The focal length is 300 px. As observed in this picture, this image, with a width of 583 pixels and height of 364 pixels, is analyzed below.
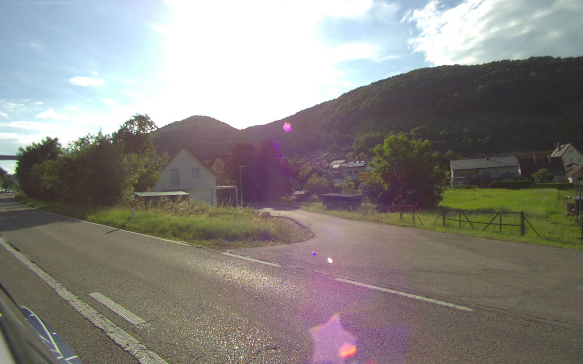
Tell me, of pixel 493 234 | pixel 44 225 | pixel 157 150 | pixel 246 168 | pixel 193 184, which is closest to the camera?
pixel 493 234

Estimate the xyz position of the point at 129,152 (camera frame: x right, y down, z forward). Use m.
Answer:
(-12.46, -2.22, 23.92)

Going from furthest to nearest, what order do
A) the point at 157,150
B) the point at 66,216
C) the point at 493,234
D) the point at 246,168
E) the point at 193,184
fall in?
the point at 246,168
the point at 193,184
the point at 157,150
the point at 66,216
the point at 493,234

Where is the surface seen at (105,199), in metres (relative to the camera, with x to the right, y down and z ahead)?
(-11.82, 1.16, 19.70)

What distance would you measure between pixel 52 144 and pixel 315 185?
41902 mm

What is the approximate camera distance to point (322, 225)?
50.0ft

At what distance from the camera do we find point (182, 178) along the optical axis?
41719mm

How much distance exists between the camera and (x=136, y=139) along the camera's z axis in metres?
25.5

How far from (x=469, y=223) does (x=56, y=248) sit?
1649 centimetres

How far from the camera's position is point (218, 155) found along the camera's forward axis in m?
79.3

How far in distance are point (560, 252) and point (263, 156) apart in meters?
41.7

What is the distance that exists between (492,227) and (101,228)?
54.0ft

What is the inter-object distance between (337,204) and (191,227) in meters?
20.1

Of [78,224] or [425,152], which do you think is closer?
[78,224]

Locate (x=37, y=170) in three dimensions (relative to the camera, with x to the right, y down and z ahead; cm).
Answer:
(-3580, -145, 4352)

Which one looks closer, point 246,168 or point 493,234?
point 493,234

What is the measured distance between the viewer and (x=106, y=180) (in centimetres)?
1899

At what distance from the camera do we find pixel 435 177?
35.4m

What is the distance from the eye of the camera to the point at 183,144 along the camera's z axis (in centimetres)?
4152

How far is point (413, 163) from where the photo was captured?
32852 mm

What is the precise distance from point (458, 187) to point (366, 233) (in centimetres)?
6761

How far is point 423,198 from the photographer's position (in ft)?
112
